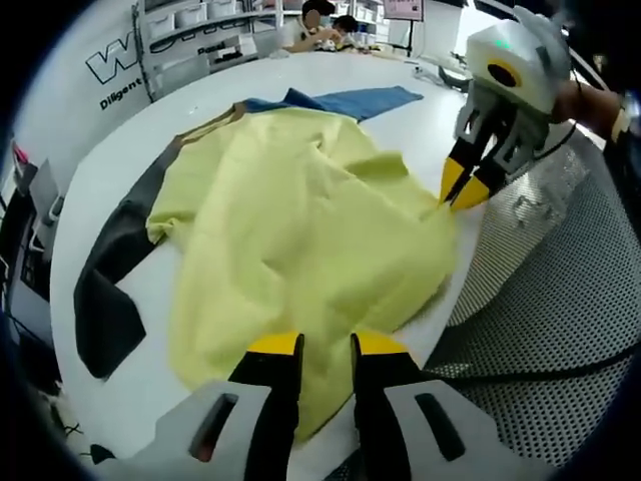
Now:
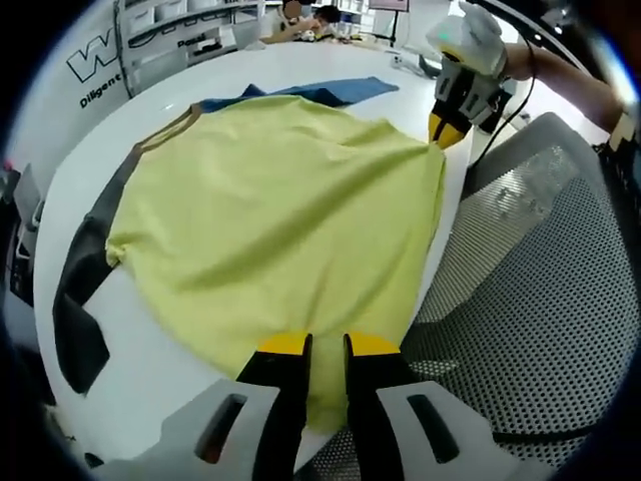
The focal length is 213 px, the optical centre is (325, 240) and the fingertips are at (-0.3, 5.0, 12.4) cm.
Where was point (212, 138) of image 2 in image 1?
[255, 136]
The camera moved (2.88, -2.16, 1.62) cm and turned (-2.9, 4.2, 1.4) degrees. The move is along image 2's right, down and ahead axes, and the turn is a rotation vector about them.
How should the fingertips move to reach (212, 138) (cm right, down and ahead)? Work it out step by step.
Match in image 1: (255, 136)
Lens distortion: too large to triangulate
Estimated depth ≈ 22.1 cm
Right of the camera ≈ -14.3 cm
Down from the camera ≈ -12.9 cm
Offset = (right, down, depth) − fingertips = (-14.3, -12.9, 22.1) − (-0.3, 5.0, 12.4) = (-14.0, -17.9, 9.7) cm
Is that point where the fingertips would close? no
